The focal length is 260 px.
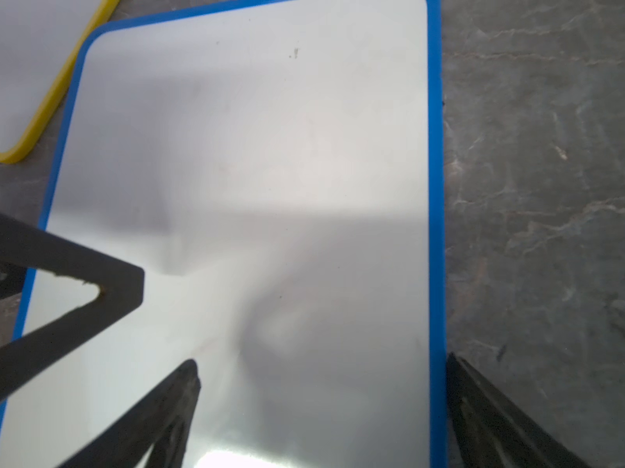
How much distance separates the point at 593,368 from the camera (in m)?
0.084

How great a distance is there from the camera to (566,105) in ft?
0.323

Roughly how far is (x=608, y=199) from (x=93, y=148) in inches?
9.41

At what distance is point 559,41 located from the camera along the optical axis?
0.336 feet

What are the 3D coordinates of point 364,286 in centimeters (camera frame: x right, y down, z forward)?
(2.1, 1.9, 10.4)

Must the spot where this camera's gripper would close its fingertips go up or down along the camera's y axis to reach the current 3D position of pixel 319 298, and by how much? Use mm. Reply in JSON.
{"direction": "up", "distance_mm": 25}

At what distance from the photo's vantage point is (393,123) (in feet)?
0.367

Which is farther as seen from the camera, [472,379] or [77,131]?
[77,131]

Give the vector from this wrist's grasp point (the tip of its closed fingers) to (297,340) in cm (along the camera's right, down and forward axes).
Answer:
(-0.9, -0.9, 1.1)

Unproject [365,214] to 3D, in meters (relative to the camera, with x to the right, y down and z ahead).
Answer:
(0.022, -0.008, 0.108)

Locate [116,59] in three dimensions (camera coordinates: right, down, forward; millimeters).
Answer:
(-117, -97, 158)

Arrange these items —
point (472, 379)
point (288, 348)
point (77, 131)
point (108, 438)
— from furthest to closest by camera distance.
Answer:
point (77, 131) > point (288, 348) > point (472, 379) > point (108, 438)

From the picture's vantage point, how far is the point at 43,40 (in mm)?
176

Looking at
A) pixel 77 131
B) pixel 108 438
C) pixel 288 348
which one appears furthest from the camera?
pixel 77 131

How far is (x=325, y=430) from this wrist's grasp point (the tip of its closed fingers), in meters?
0.020

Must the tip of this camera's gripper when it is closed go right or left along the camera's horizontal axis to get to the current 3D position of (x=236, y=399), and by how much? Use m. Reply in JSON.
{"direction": "left", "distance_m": 0.034}

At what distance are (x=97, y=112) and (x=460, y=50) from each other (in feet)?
0.637

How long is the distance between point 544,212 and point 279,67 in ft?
0.422

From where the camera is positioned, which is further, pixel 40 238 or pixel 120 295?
pixel 120 295

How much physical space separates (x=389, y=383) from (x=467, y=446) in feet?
0.096

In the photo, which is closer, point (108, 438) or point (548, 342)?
point (108, 438)

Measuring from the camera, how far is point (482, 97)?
10.6cm

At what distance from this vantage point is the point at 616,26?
9.8cm

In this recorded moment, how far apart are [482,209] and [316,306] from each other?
74 mm

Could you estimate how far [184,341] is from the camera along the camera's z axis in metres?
0.119

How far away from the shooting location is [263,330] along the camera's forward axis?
0.111m

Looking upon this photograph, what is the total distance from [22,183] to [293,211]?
172 mm
